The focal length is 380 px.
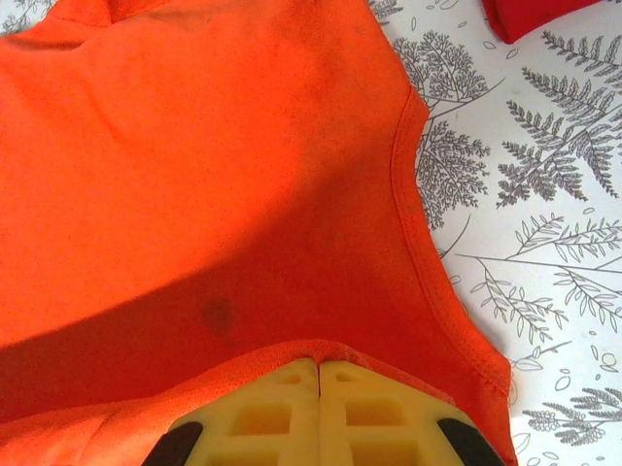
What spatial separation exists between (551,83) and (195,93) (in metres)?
0.195

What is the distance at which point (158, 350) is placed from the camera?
0.229 meters

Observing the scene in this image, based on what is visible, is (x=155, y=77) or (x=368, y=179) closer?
(x=368, y=179)

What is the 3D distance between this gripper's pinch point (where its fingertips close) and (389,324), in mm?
115

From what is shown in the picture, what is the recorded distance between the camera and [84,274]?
0.805 feet

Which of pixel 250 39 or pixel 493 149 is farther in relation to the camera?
pixel 250 39

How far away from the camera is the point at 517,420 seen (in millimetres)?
189

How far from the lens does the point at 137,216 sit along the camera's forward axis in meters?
0.239

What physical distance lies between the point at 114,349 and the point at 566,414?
0.254 meters

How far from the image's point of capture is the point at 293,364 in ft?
0.281

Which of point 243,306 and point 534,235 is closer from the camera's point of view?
point 534,235

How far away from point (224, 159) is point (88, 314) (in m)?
0.134

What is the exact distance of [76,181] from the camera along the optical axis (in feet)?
0.817

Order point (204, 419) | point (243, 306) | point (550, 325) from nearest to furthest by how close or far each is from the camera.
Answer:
point (204, 419) → point (550, 325) → point (243, 306)

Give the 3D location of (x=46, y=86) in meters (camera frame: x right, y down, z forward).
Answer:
(-0.177, -0.096, 0.248)

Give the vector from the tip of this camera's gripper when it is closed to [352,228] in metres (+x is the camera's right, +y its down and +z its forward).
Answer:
(0.020, -0.038, 0.117)

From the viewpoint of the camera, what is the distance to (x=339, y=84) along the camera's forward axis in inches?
8.31

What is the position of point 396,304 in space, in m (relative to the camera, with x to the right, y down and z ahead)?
(0.044, 0.038, 0.201)

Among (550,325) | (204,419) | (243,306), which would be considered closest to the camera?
(204,419)

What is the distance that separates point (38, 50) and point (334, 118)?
20.6 cm

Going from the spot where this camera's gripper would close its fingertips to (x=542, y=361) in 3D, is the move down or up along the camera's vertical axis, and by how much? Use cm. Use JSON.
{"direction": "down", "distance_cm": 2.8}

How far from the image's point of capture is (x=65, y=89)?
245 millimetres

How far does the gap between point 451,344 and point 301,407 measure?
0.479ft

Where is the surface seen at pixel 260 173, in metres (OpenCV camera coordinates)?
(-0.031, -0.035, 0.221)

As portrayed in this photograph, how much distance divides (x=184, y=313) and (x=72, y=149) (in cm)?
13.4

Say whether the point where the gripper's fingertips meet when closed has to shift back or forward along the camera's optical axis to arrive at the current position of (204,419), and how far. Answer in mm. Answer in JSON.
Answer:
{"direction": "back", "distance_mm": 29}

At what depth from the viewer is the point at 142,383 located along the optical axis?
0.228m
